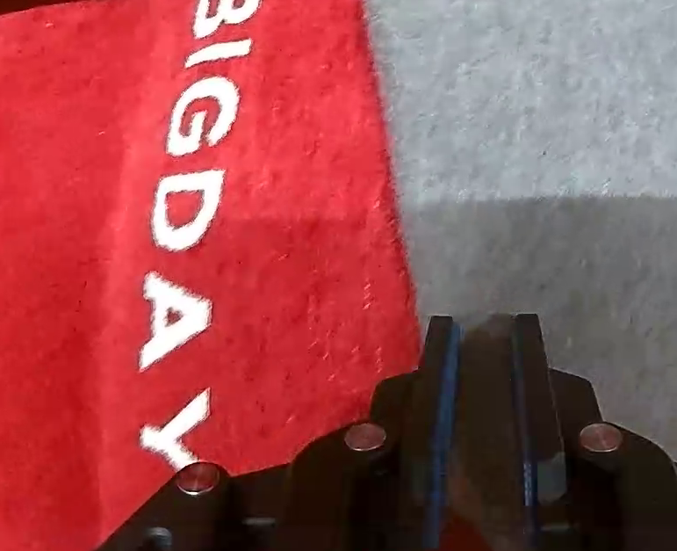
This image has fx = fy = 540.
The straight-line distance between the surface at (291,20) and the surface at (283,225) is 78 mm.
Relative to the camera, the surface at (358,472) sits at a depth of 77 mm.
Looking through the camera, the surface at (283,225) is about 170 mm away.
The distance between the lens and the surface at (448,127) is 150 mm.
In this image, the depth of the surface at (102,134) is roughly 218 mm.
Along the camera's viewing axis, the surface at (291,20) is 184 mm out.
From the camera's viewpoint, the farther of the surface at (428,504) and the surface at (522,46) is the surface at (522,46).
